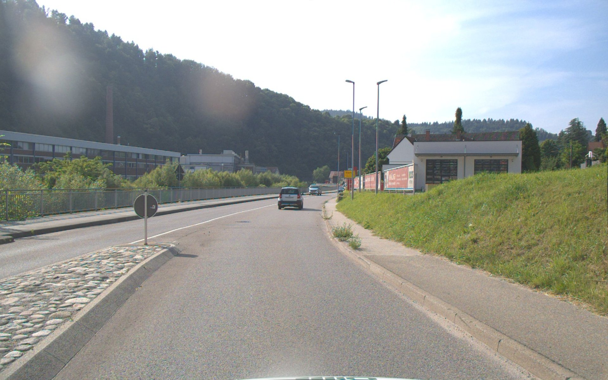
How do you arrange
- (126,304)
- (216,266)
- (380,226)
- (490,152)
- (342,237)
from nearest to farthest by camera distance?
(126,304), (216,266), (342,237), (380,226), (490,152)

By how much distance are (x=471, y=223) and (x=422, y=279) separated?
13.7 ft

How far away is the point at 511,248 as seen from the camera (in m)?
9.07

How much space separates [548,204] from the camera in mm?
10060

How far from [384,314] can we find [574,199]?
511 cm

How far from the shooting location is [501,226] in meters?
10.1

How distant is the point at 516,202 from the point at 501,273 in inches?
129

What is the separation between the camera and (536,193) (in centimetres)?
1094

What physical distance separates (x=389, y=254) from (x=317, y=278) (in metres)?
2.91

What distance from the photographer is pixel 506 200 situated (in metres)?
11.4

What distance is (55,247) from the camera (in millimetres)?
14705

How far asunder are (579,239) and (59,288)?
767 cm

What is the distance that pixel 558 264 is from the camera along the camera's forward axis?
296 inches

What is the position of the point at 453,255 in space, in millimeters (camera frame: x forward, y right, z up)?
(10091, 2851, -1290)

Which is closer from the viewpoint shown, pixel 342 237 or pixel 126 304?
pixel 126 304

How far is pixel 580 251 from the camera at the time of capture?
287 inches

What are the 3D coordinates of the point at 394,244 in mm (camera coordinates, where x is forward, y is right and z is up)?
(13166, 2208, -1427)

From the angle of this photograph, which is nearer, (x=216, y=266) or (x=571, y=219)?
(x=571, y=219)

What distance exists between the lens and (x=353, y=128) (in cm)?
3508

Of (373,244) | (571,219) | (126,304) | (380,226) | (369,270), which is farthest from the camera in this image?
(380,226)

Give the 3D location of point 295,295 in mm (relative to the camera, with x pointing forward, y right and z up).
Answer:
(7575, -195, -1529)

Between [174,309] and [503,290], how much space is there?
4.50 metres

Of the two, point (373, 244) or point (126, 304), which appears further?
point (373, 244)
